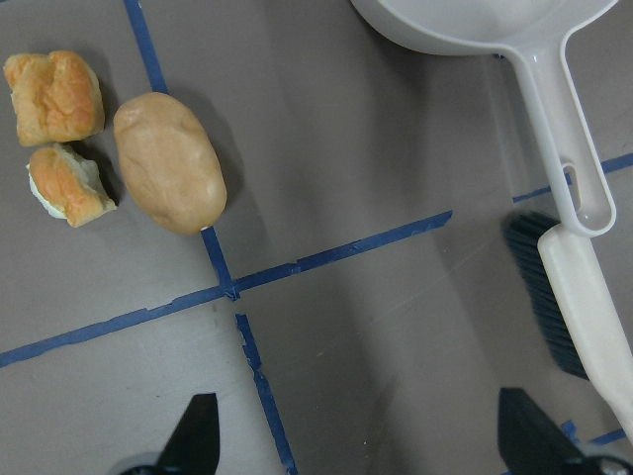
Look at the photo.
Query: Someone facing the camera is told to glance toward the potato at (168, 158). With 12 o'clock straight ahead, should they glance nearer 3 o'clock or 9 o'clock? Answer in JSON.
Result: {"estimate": "3 o'clock"}
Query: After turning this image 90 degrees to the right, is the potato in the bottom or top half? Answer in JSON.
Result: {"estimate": "top"}
